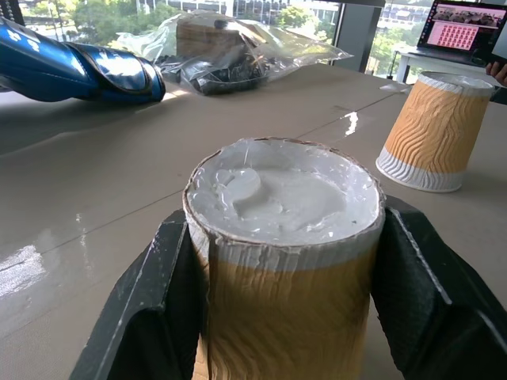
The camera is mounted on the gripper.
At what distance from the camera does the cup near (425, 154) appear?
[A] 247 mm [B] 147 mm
A

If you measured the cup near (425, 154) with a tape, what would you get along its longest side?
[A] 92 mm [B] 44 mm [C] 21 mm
A

